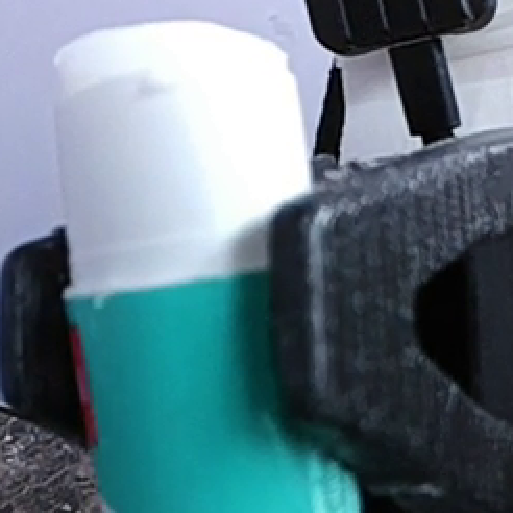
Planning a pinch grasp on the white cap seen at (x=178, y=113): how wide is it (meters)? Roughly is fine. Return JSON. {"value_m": 0.02}
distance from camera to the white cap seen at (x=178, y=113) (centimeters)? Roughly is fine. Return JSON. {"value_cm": 5}
